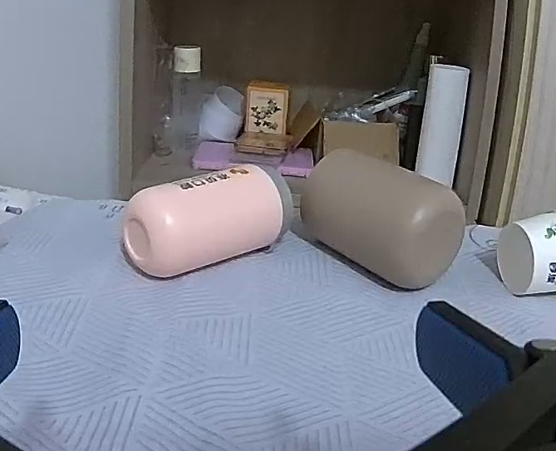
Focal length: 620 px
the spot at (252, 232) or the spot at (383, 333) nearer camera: the spot at (383, 333)
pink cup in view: Y
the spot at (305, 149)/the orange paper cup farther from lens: not found
